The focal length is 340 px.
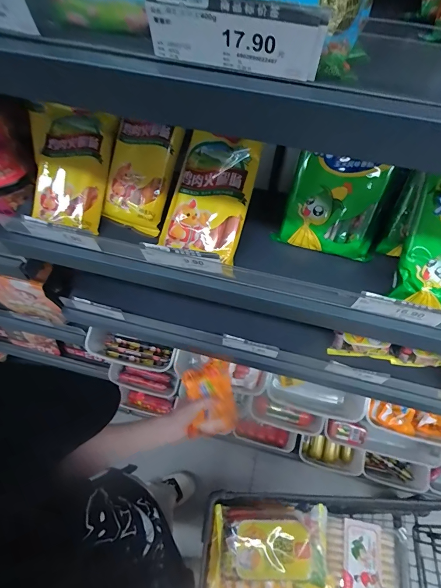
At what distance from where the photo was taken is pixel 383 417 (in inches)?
28.29

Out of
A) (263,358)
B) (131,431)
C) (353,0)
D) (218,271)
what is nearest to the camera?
(353,0)

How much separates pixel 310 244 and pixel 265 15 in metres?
0.298

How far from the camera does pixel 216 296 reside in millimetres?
470

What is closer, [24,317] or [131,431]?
[131,431]

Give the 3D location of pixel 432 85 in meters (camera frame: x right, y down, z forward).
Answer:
(0.166, -0.164, 0.265)

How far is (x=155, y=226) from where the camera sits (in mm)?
457

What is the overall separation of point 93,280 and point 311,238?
0.450 metres

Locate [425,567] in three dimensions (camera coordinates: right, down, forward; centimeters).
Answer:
(47.9, 63.7, 78.9)

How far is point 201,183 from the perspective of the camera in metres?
0.421

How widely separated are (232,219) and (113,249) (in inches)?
6.15

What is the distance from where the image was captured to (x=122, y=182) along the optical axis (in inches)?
17.67

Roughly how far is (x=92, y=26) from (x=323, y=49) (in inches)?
5.92

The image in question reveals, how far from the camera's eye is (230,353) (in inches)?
25.08

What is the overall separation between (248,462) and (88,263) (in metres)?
1.070

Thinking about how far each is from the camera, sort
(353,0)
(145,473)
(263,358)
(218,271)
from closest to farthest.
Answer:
(353,0) < (218,271) < (263,358) < (145,473)

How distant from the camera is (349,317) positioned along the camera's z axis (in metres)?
0.421

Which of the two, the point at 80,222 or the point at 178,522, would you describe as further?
the point at 178,522

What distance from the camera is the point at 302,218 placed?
1.428 ft

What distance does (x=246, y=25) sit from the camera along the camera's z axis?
0.631 ft

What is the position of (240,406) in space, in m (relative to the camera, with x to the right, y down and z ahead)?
(0.063, 0.345, 1.040)

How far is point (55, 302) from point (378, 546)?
0.867 metres

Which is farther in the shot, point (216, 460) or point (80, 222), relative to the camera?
point (216, 460)
